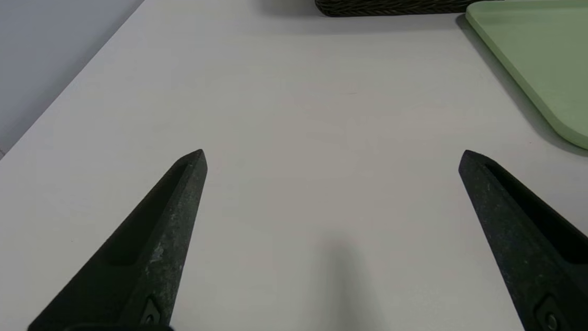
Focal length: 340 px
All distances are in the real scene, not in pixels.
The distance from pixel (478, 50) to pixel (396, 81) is four inches.
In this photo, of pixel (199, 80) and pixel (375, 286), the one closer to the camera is pixel (375, 286).
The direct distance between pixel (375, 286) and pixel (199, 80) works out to ten inches.
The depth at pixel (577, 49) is thirteen inches.
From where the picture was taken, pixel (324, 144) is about ten inches away.
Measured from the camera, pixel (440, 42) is fourteen inches away.
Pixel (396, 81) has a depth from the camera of thirteen inches.
